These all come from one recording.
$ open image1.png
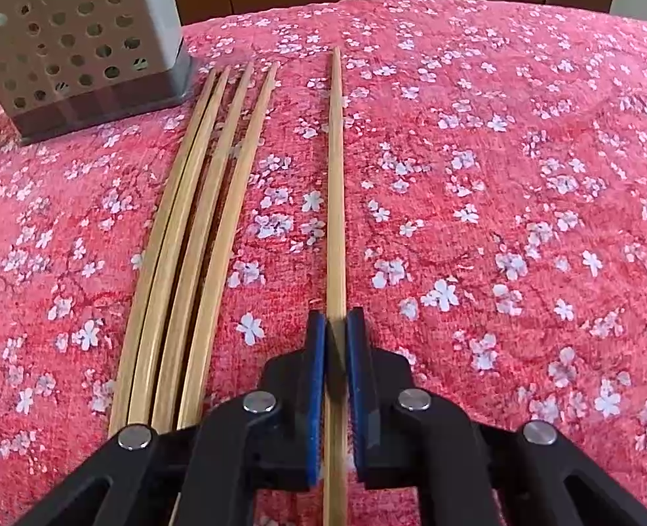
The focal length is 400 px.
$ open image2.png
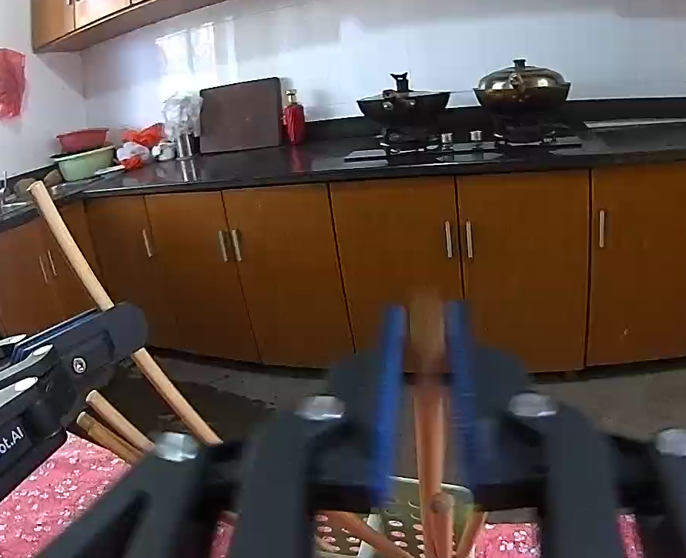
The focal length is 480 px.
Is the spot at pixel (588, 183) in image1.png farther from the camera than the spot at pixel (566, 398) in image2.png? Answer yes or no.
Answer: No.
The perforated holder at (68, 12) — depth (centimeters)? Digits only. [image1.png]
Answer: 14.7
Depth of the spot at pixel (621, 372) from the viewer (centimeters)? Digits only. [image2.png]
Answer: 138.6
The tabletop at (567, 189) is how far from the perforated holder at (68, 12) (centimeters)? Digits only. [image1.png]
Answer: 26.1
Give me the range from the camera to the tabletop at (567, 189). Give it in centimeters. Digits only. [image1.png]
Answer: 15.7
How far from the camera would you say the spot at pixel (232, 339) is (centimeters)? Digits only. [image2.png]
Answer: 178.6
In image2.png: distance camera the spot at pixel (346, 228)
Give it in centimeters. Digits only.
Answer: 142.9
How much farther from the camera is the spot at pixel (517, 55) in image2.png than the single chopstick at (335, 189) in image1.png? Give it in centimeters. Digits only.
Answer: 138.8
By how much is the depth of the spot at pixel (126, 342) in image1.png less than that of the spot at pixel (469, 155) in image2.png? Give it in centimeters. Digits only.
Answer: 115.9
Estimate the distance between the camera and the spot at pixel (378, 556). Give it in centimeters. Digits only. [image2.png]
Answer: 23.1
